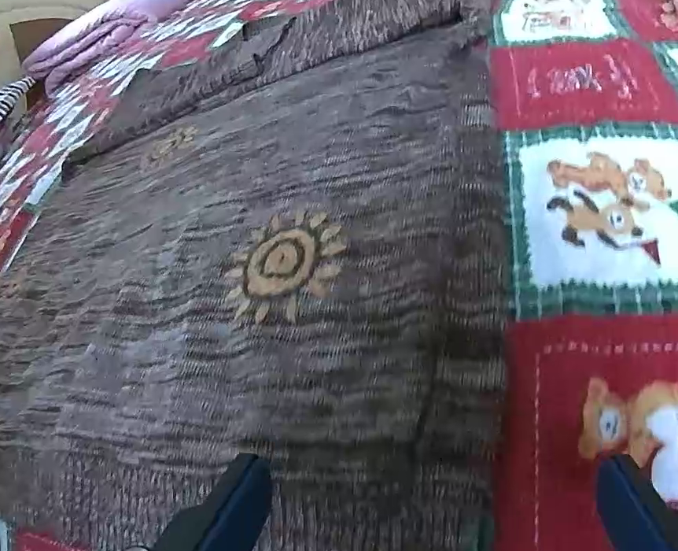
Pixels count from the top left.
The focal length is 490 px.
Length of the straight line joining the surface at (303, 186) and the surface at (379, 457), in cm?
Roughly 13.5 cm.
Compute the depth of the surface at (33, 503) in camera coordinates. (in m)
Roughly 0.204 m.
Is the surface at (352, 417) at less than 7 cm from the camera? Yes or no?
No.
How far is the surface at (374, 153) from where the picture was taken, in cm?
Roughly 21.9 cm.
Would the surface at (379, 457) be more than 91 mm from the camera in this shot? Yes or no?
Yes.
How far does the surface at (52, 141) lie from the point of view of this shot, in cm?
Roughly 66.8 cm.
